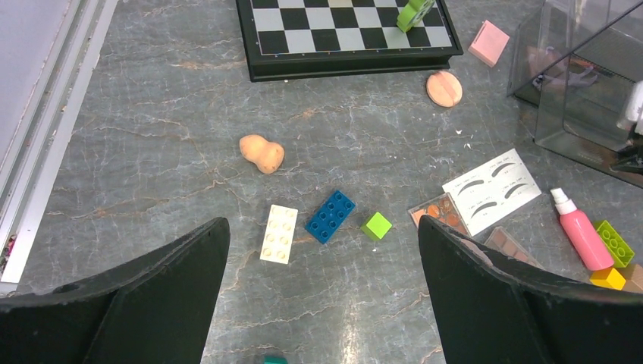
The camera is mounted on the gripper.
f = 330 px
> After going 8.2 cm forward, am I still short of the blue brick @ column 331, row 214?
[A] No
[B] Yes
[B] Yes
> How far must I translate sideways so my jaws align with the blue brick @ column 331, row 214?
right by 0.9 cm
